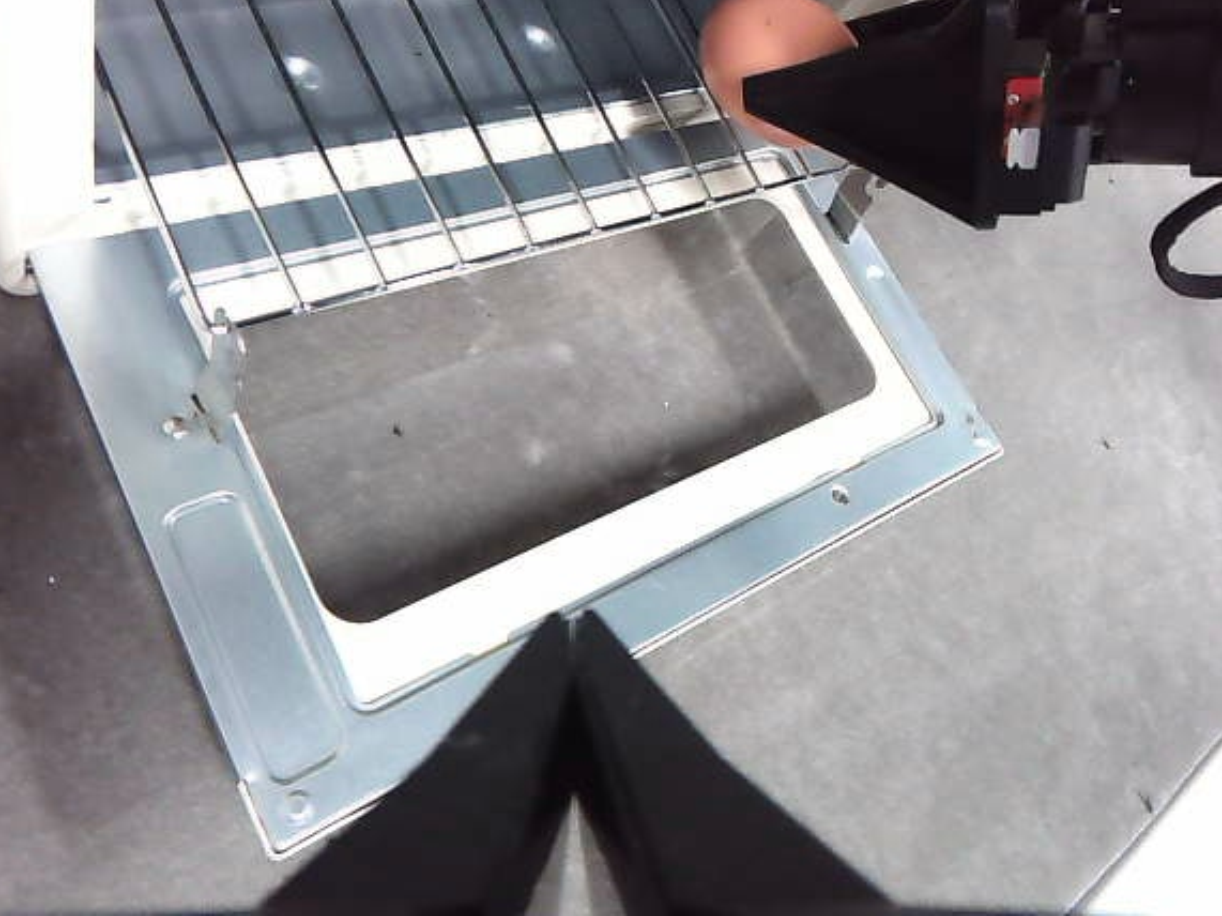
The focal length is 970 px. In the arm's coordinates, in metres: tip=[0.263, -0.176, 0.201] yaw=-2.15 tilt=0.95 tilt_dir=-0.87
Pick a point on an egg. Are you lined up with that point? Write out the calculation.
Egg: at (760, 28)
Going straight down, the gripper lands at: (337, 827)
Error right in the picture ≈ 0.088 m
Error up in the picture ≈ 0.229 m
Picture right, in the arm's axes = (cos(yaw), sin(yaw)) = (cos(-2.15), sin(-2.15)) = (-0.547, -0.837)
Picture up, in the arm's axes = (-sin(yaw), cos(yaw)) = (0.837, -0.547)
Move = error right × picture right + error up × picture up = 0.088 × (-0.547, -0.837) + 0.229 × (0.837, -0.547) = (0.144, -0.199) m
New position = tip + move = (0.263, -0.176) + (0.144, -0.199) = (0.407, -0.375) m
Distance to move = √(0.144² + (-0.199)²) = 0.246 m
Lined up (within 0.02 m)? 0.246 ≥ 0.02, so no
